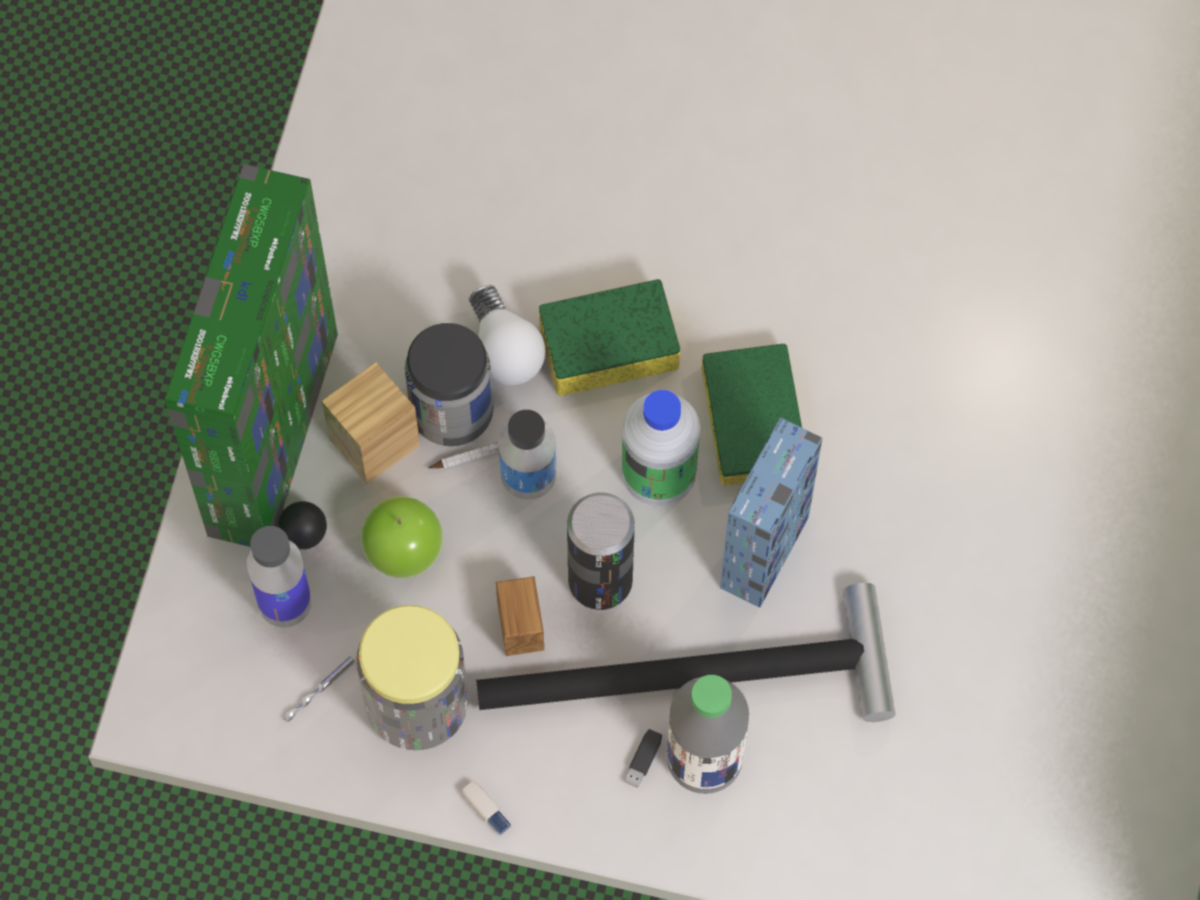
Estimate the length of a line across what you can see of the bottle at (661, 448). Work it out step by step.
Real span ≈ 6.1 cm
Edge pixels: (622, 448), (698, 448)
Apparent span = 698 − 622 = 76 px
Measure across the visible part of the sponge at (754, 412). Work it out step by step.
Real span ≈ 7.3 cm
Edge pixels: (710, 420), (797, 406)
Apparent span = √((797 − 710)² + (420 − 406)²) = 88 px
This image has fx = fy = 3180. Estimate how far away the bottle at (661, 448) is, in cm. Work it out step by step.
Distance = focal length × real span ÷ apparent span = 3180 × 6.1 ÷ 76 = 255.2 cm
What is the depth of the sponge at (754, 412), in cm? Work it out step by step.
Distance = focal length × real span ÷ apparent span = 3180 × 7.3 ÷ 88 = 263.8 cm
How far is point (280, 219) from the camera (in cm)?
241.1
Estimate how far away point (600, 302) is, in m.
2.655
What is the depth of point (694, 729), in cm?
242.0
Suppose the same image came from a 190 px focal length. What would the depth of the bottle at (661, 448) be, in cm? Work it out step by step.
Distance = focal length × real span ÷ apparent span = 190 × 6.1 ÷ 76 = 15.2 cm
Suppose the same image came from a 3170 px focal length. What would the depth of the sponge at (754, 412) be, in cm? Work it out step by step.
Distance = focal length × real span ÷ apparent span = 3170 × 7.3 ÷ 88 = 263.0 cm
